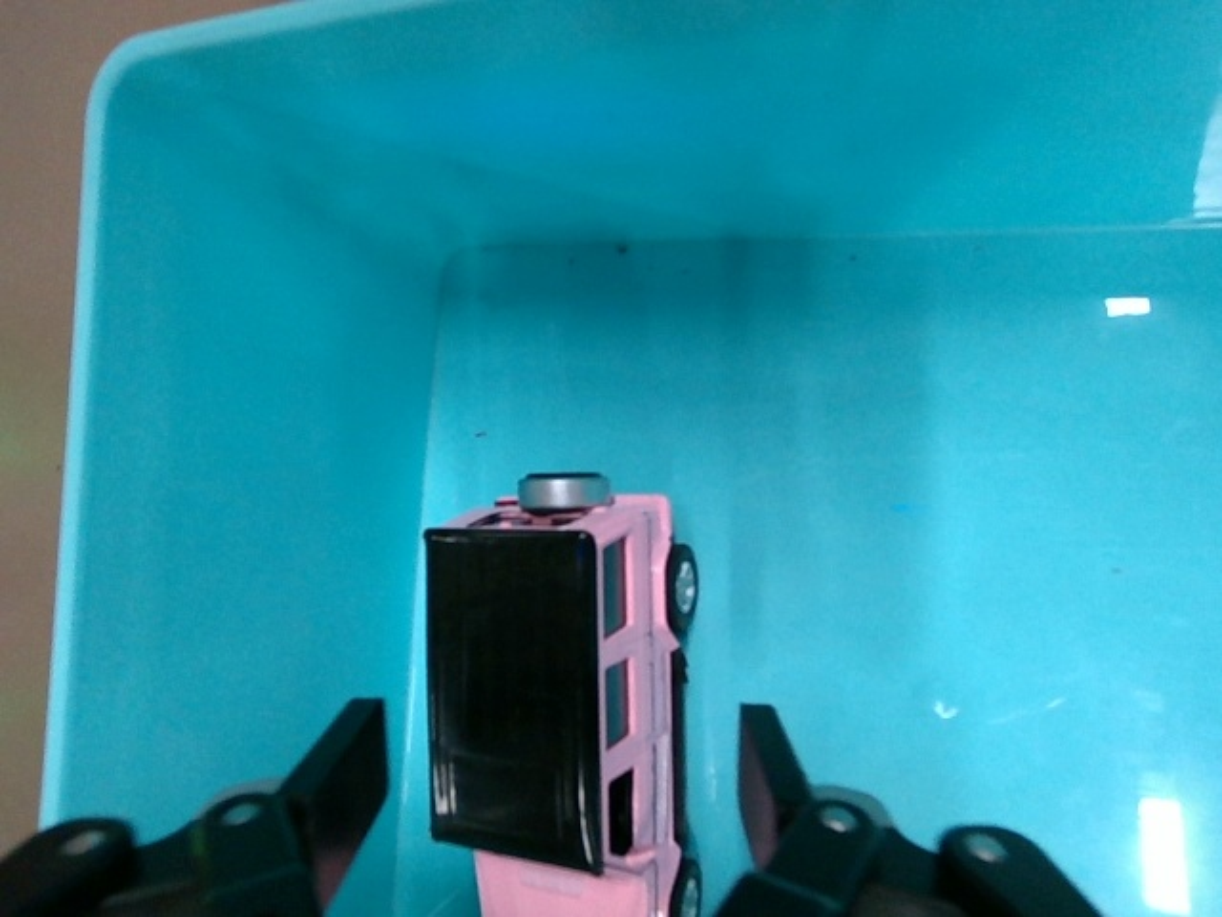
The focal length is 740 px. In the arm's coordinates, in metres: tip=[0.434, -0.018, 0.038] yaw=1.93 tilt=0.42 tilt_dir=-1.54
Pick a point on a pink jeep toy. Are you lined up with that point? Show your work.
Pink jeep toy: at (562, 587)
Spot straight below the gripper: (567, 730)
Offset right in the image ~ 0.009 m
Offset up in the image ~ 0.035 m
Image right, in the arm's axes = (cos(yaw), sin(yaw)) = (cos(1.93), sin(1.93)) = (-0.352, 0.936)
Image up, in the arm's axes = (-sin(yaw), cos(yaw)) = (-0.936, -0.352)
Move = offset right * image right + offset up * image up = 0.009 * (-0.352, 0.936) + 0.035 * (-0.936, -0.352) = (-0.036, -0.004) m
Target = tip + move = (0.434, -0.018) + (-0.036, -0.004) = (0.398, -0.022) m
Distance to move = sqrt((-0.036)**2 + (-0.004)**2) = 0.036 m
Lined up (within 0.02 m)? 0.036 >= 0.02, so no
